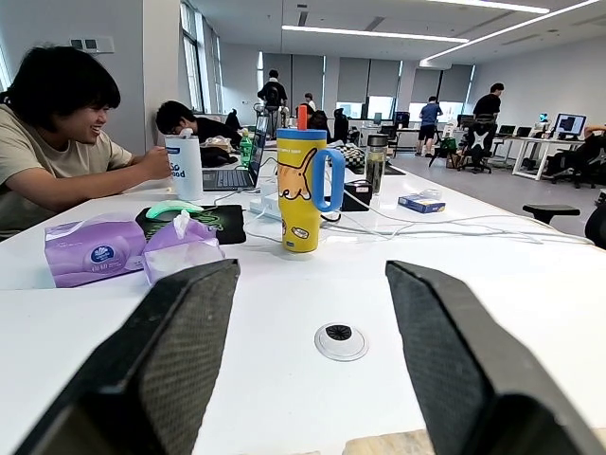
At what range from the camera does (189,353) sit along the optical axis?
6.6 centimetres

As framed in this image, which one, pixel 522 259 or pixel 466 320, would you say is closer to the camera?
pixel 466 320

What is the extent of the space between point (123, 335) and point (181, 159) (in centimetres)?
83.6

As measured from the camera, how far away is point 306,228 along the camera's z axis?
51.2cm

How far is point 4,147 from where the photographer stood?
737 mm

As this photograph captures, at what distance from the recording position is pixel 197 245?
1.280ft

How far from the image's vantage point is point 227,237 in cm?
57.9

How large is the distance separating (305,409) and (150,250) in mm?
271

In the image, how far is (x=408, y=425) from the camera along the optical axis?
230mm

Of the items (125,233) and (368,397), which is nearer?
(368,397)

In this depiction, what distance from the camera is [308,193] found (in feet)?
1.57

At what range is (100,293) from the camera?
1.250 ft

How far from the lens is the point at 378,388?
0.26m

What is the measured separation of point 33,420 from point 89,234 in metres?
0.26

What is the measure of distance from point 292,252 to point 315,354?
10.00 inches

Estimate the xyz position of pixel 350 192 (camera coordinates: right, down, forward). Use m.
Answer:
(0.112, -0.145, 0.757)

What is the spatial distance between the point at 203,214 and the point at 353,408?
23.00 inches

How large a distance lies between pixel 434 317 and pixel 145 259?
387 mm

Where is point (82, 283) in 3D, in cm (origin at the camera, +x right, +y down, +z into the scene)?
(-31.8, 5.1, 40.5)

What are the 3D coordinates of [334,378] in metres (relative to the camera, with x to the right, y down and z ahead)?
(0.024, 0.122, 0.268)

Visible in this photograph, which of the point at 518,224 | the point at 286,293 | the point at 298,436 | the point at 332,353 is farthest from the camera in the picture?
the point at 518,224

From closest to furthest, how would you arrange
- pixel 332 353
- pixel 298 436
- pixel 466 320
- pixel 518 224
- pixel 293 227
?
pixel 466 320 < pixel 298 436 < pixel 332 353 < pixel 293 227 < pixel 518 224

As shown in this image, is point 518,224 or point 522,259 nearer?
point 522,259
